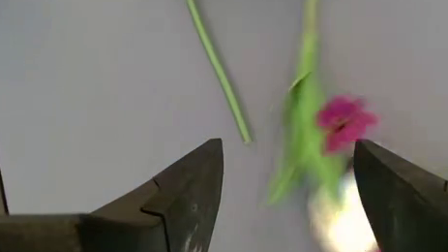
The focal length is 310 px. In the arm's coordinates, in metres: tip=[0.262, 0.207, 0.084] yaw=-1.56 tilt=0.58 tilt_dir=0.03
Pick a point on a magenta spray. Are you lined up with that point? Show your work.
Magenta spray: at (345, 118)
Spot straight below the gripper: (280, 160)
Offset right in the picture ≈ 0.042 m
Offset up in the picture ≈ 0.027 m
Picture right, in the arm's axes = (cos(yaw), sin(yaw)) = (cos(-1.56), sin(-1.56)) = (0.011, -1.000)
Picture up, in the arm's axes = (-sin(yaw), cos(yaw)) = (1.000, 0.011)
Move = offset right × picture right + offset up × picture up = 0.042 × (0.011, -1.000) + 0.027 × (1.000, 0.011) = (0.027, -0.042) m
Goal = tip + move = (0.262, 0.207) + (0.027, -0.042) = (0.289, 0.165) m
Length of the move = √(0.027² + (-0.042)²) = 0.050 m
Lined up (within 0.02 m)? 0.050 ≥ 0.02, so no
